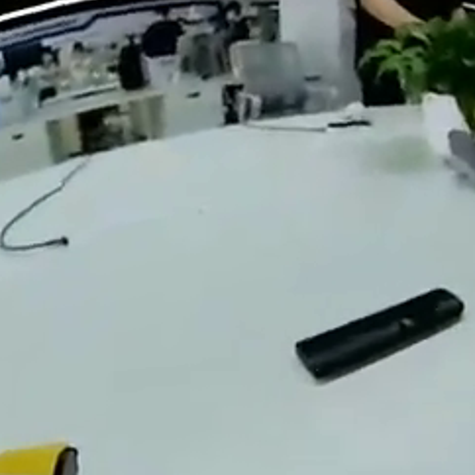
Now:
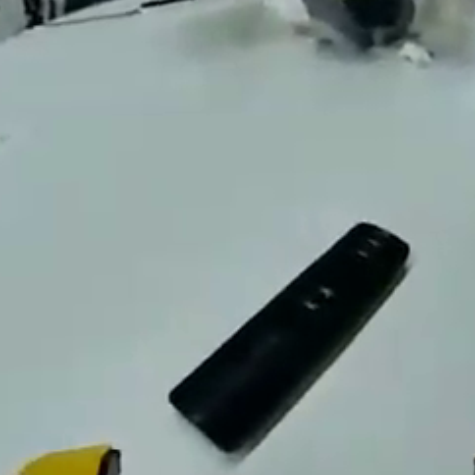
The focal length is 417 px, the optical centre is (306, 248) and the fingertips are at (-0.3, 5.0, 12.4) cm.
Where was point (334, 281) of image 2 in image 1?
[413, 316]
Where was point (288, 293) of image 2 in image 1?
[382, 315]
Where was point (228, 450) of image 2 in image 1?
[317, 376]
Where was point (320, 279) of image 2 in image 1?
[405, 313]
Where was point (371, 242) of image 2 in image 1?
[442, 302]
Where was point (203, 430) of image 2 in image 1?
[307, 362]
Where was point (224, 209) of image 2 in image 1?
[359, 270]
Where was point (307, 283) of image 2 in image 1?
[397, 313]
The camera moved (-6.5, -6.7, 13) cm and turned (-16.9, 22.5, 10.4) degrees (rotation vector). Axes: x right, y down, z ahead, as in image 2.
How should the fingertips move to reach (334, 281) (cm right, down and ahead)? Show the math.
In image 1: (413, 316)
Lens distortion: small
Corrected for the turn = (413, 316) rotated by (16.9, -22.5, -10.4) degrees = (245, 186)
Shift in y = 186 - 281 = -95 px
Pixels from centre = 186 - 248 = -62 px
Depth = (focal length * move down - pixels from centre * move ahead) / shift = (417 * (-6.7) - (-62) * 13) / (-95) = (-2793.9 - (-806)) / (-95) = -1987.9 / (-95) = 20.9 cm
Right of the camera = (x - centre x) * depth / focal length = (334 - 306) * 20.9 / 417 = 1.4 cm
Down from the camera = (y - centre y) * depth / focal length = (281 - 248) * 20.9 / 417 = 1.7 cm
From the fingertips = (right, down, depth) - fingertips = (1.4, 1.7, 20.9) - (-0.3, 5.0, 12.4) = (1.7, -3.3, 8.5) cm
Between the fingers? no
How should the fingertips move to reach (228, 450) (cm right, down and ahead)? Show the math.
In image 1: (317, 376)
Lens distortion: significant, but it mostly cancels in the depth
Corrected for the turn = (317, 376) rotated by (16.9, -22.5, -10.4) degrees = (162, 263)
Shift in y = 263 - 450 = -187 px
Pixels from centre = 263 - 248 = 15 px
Depth = (focal length * move down - pixels from centre * move ahead) / shift = (417 * (-6.7) - 15 * 13) / (-187) = (-2793.9 - 195) / (-187) = -2988.9 / (-187) = 16.0 cm
Right of the camera: about -3.3 cm
Down from the camera: about 8.6 cm
From the fingertips = (right, down, depth) - fingertips = (-3.3, 8.6, 16.0) - (-0.3, 5.0, 12.4) = (-3.0, 3.6, 3.6) cm
Between the fingers? no
